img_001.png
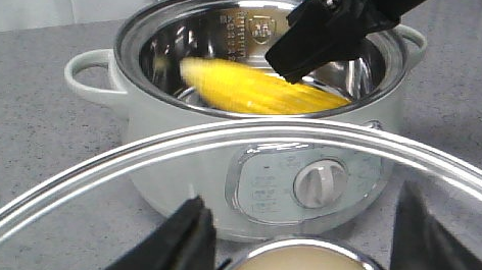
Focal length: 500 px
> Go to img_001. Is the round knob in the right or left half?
Right.
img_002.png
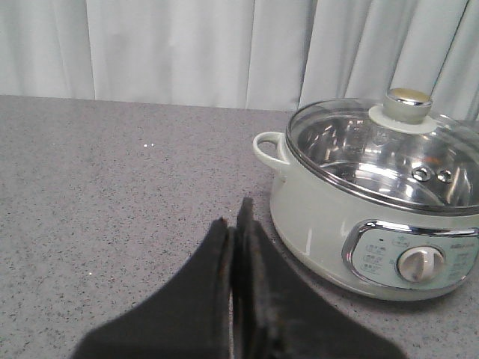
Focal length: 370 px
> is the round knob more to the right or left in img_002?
Right.
